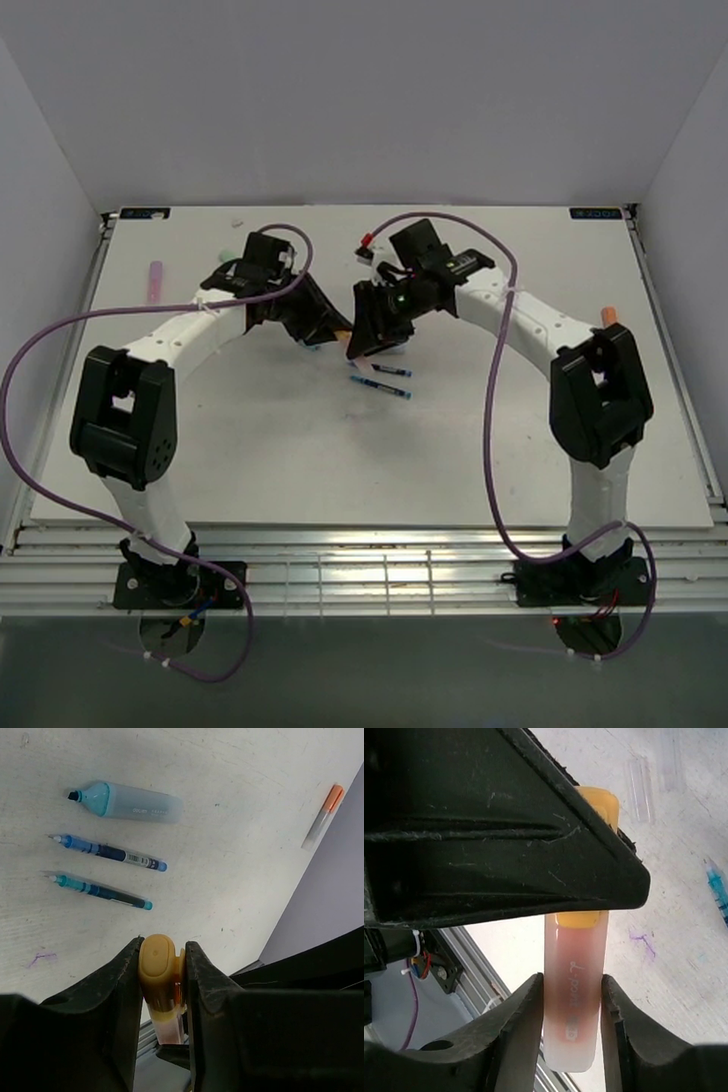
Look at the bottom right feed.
From the look of it, the orange highlighter pen at <572, 1017> is 5.4 in from the camera.
